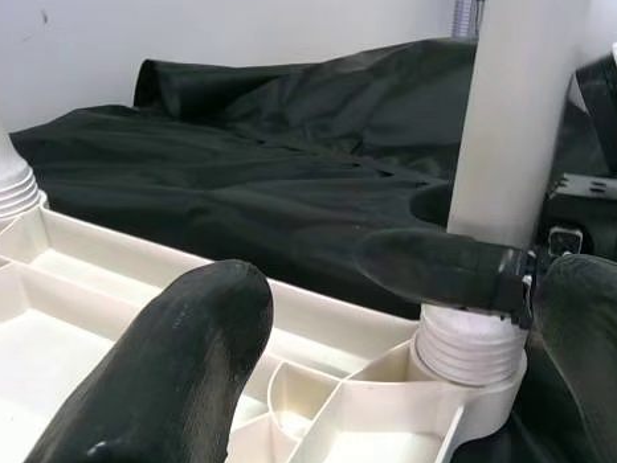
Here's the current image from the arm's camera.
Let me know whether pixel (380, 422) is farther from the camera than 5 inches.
Yes
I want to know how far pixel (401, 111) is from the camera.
Roughly 0.57 metres.
